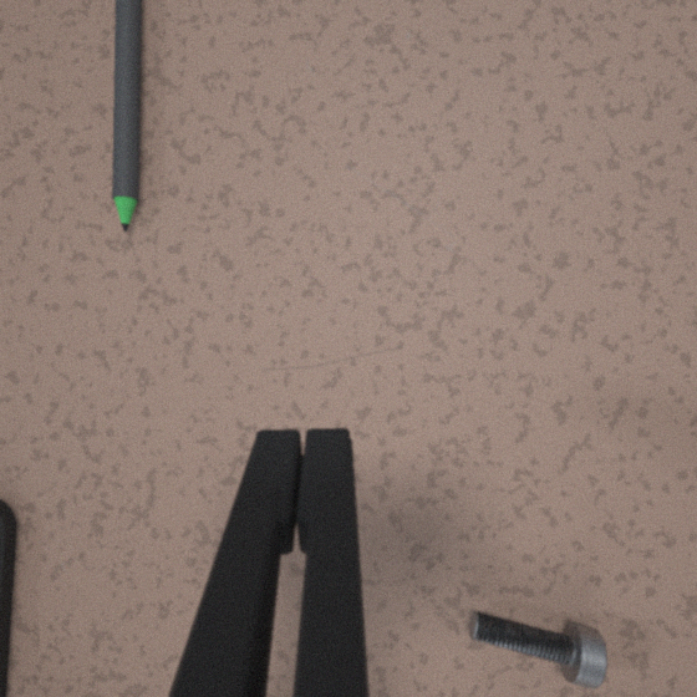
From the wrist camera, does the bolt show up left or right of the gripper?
right

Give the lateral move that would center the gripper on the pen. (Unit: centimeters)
left: 6.0 cm

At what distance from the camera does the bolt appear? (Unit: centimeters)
13.9 cm

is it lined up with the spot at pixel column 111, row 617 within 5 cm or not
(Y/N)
N

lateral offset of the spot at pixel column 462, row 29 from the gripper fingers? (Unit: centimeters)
right: 4.4 cm

